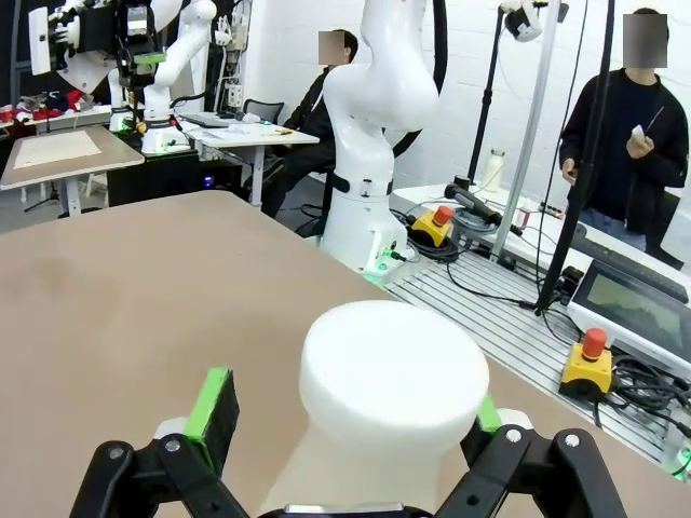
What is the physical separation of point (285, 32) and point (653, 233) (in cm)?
380.6

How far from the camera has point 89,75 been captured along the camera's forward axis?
1.162ft

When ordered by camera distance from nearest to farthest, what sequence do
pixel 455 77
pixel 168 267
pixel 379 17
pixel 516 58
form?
pixel 168 267 → pixel 379 17 → pixel 516 58 → pixel 455 77

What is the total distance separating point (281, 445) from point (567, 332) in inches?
24.88

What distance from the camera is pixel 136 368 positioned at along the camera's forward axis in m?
0.296

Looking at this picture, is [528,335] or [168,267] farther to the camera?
[528,335]

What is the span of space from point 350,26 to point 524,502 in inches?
141.06

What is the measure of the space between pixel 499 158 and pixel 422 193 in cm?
37.9

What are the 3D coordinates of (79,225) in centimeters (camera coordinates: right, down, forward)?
(-42.6, -6.6, 52.7)

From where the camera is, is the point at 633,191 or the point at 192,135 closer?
the point at 633,191

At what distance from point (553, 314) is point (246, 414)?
67.0 cm

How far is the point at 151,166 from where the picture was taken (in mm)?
1477

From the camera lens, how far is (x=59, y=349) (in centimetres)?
29.3

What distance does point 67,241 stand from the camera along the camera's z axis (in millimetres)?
477

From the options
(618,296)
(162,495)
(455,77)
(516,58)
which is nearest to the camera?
(162,495)

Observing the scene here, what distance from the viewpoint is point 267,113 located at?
3956 mm

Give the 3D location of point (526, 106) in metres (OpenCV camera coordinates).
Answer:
(1.127, -0.987, 2.097)

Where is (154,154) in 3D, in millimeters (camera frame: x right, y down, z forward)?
(-789, -465, 1459)

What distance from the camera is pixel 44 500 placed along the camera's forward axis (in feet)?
0.544

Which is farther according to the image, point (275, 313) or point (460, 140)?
point (460, 140)

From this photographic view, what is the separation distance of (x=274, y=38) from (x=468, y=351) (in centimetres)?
444.1

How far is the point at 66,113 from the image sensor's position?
2.885 meters

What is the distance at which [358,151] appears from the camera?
2.219 ft
